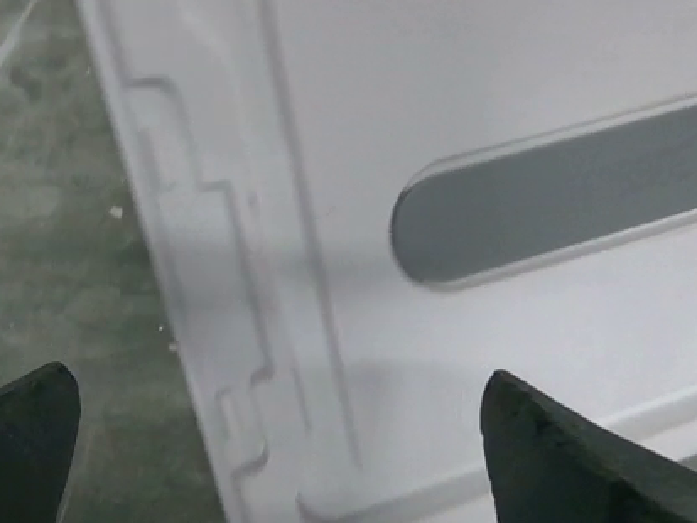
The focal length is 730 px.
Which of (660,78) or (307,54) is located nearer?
(307,54)

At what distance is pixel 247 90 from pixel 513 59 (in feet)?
0.266

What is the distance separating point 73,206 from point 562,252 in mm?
155

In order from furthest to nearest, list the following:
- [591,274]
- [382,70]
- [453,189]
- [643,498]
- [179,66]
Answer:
[591,274]
[453,189]
[382,70]
[179,66]
[643,498]

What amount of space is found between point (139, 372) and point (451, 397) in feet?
0.350

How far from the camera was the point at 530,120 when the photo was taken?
228 millimetres

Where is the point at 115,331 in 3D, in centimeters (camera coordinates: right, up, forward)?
(-6.7, -2.0, 20.4)

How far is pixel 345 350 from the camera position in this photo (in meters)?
0.233

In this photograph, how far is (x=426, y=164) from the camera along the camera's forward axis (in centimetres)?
22.1

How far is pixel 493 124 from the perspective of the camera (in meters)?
0.225

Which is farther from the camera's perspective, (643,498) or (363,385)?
(363,385)

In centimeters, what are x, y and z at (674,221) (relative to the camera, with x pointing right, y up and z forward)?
(11.2, 1.3, 25.7)

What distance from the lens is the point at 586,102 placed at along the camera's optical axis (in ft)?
0.763

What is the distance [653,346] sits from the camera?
27.1 cm

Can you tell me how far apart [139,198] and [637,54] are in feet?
0.519

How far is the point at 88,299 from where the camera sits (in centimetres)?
19.8

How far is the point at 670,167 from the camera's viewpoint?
25.0 cm

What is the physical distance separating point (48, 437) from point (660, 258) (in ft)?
0.699

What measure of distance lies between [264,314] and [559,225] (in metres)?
0.101

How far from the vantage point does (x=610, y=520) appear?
8.6 centimetres

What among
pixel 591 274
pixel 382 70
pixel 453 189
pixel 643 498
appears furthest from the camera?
pixel 591 274

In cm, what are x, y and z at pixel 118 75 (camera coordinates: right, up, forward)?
(-5.8, 4.7, 18.1)

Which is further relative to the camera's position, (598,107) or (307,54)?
(598,107)
